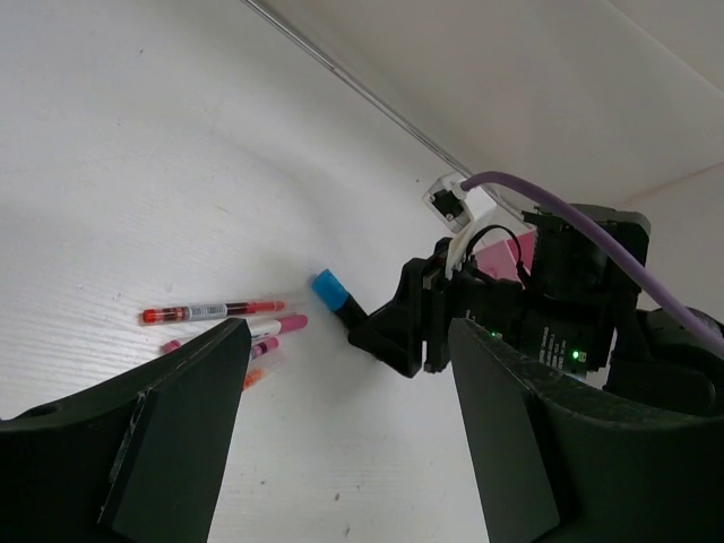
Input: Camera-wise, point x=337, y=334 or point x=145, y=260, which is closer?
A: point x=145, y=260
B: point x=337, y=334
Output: A
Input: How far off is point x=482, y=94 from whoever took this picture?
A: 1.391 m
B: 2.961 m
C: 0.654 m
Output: C
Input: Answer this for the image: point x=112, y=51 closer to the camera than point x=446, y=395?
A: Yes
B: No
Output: A
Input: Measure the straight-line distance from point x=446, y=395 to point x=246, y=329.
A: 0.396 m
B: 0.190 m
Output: A
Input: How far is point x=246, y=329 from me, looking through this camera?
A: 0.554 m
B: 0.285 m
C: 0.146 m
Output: C
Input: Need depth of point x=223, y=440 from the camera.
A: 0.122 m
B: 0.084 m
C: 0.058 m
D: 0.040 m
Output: A
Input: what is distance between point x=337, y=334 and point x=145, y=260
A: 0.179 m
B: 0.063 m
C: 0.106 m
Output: A
